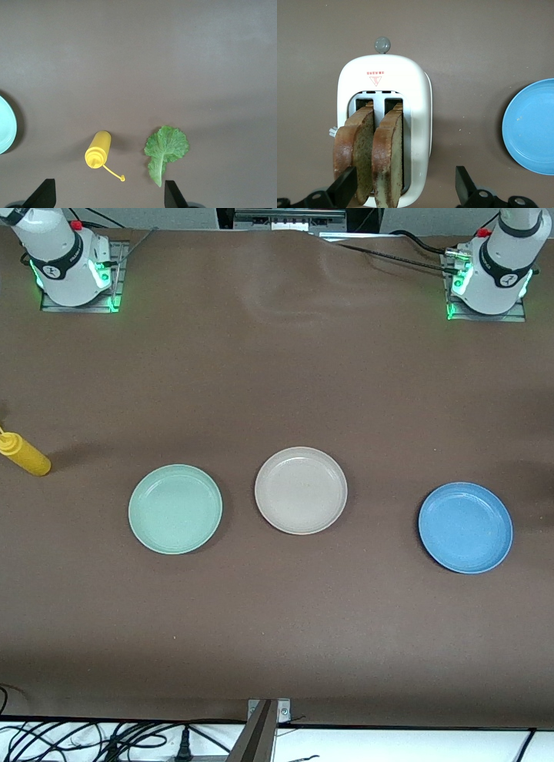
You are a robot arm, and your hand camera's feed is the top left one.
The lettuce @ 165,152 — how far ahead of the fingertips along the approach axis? 34.5 cm.
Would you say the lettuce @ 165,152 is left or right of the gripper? Right.
